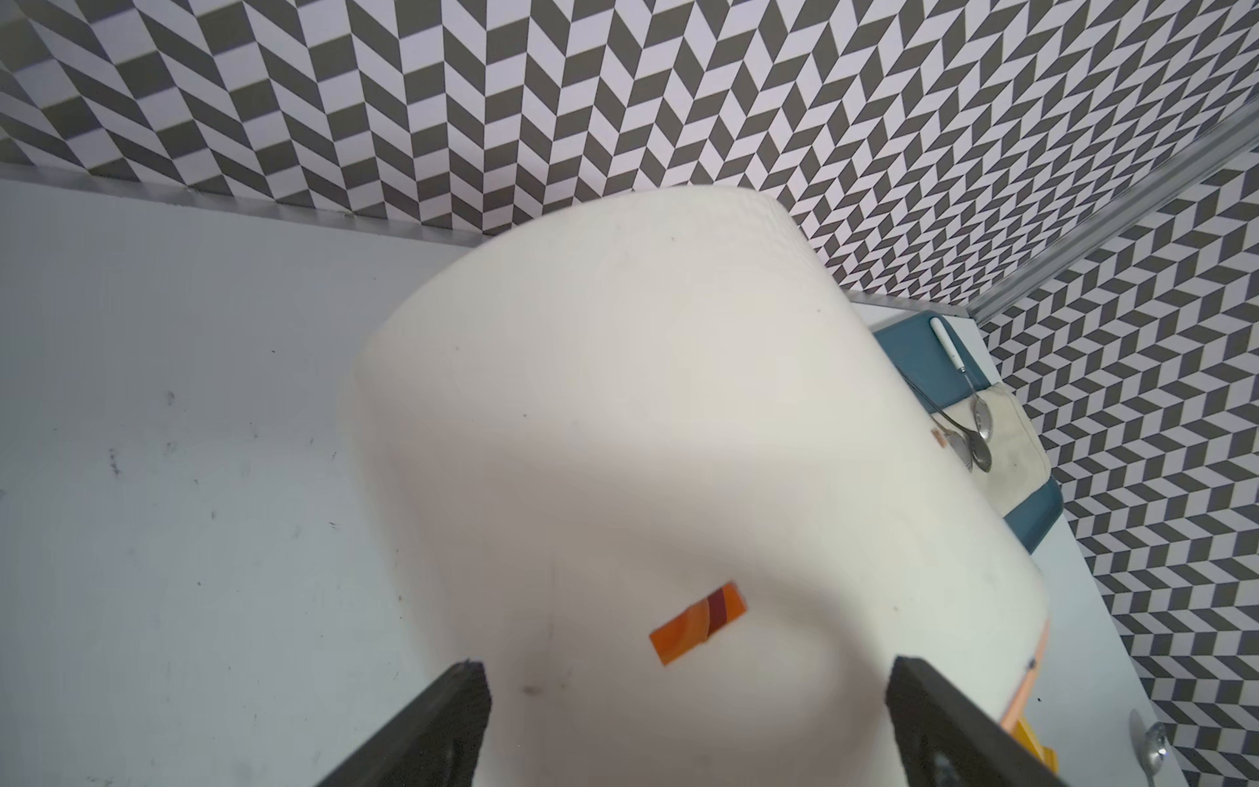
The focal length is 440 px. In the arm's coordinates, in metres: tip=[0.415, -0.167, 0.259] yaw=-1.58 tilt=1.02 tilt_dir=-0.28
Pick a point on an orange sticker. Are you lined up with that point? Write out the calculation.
Orange sticker: at (710, 613)
Spot straight below the gripper: (654, 661)
Error right in the picture ≈ 0.012 m
Error up in the picture ≈ 0.009 m
Picture right, in the arm's axes = (cos(yaw), sin(yaw)) = (cos(-1.58), sin(-1.58)) = (-0.009, -1.000)
Picture up, in the arm's axes = (-sin(yaw), cos(yaw)) = (1.000, -0.009)
Move = error right * picture right + error up * picture up = 0.012 * (-0.009, -1.000) + 0.009 * (1.000, -0.009) = (0.009, -0.012) m
New position = tip + move = (0.415, -0.167) + (0.009, -0.012) = (0.424, -0.179) m
Length of the move = sqrt(0.009^2 + (-0.012)^2) = 0.015 m
Lined up (within 0.02 m)? 0.015 < 0.02, so yes
